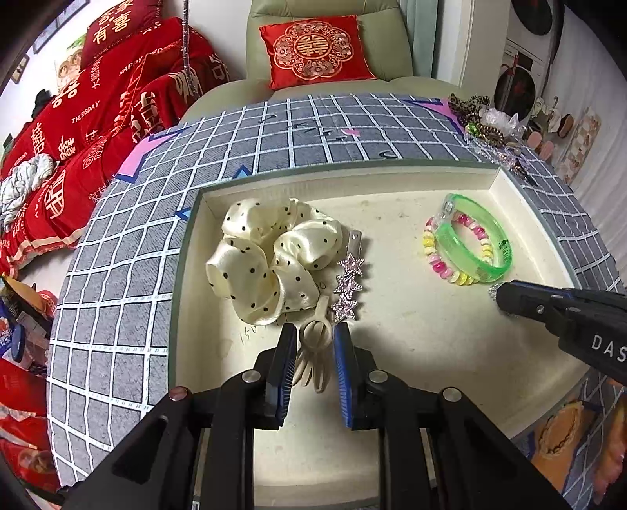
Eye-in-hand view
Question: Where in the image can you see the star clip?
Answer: (348, 288)

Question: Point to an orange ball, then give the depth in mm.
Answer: I'd need a view that shows the orange ball, and this one doesn't.

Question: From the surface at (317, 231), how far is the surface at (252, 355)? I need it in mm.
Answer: Approximately 85 mm.

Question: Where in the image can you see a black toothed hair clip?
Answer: There isn't a black toothed hair clip in this view.

